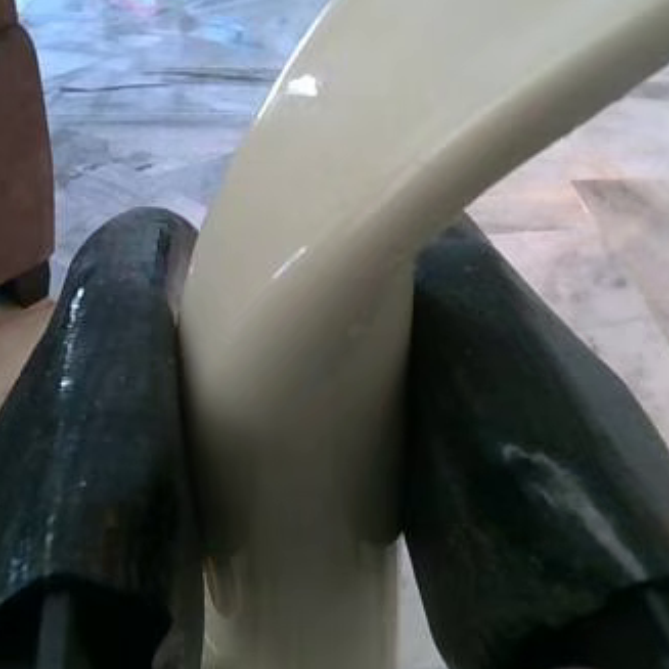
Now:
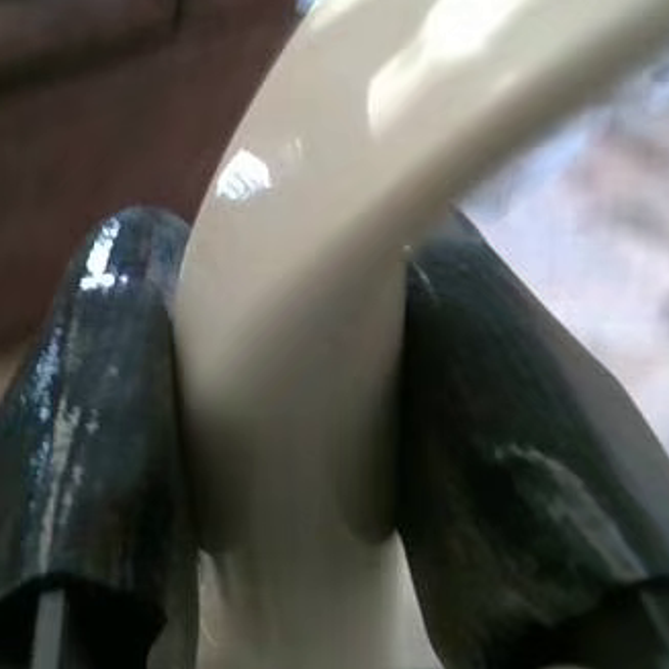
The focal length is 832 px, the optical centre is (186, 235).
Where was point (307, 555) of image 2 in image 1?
on the gripper
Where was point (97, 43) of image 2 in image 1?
out of view
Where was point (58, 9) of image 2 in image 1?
out of view
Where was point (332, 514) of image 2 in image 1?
on the gripper
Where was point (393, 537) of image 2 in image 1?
on the gripper
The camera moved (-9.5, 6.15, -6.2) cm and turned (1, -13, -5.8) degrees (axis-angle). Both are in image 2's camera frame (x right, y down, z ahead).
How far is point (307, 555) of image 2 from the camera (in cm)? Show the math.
Match in image 1: it moves with the camera, so can't triangulate
Depth by eye ≈ 7.3 cm
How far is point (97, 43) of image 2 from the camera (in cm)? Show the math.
Match in image 1: out of view, so can't triangulate
Depth by eye ≈ 96.7 cm
